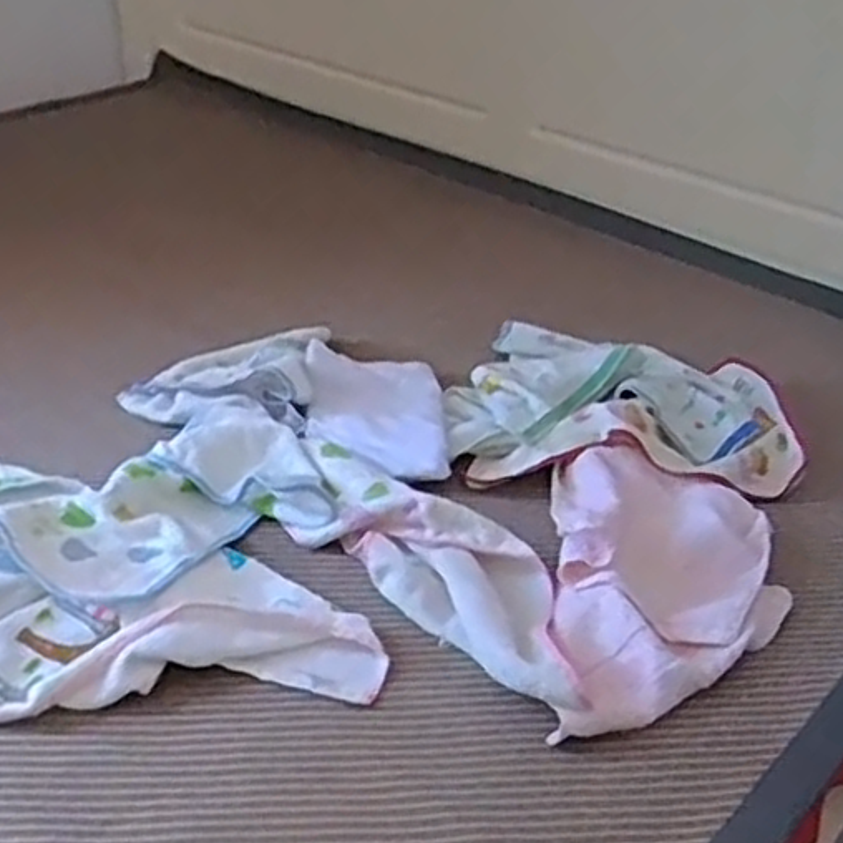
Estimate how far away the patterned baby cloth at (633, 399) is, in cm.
112.4
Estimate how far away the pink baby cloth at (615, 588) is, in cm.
92.2
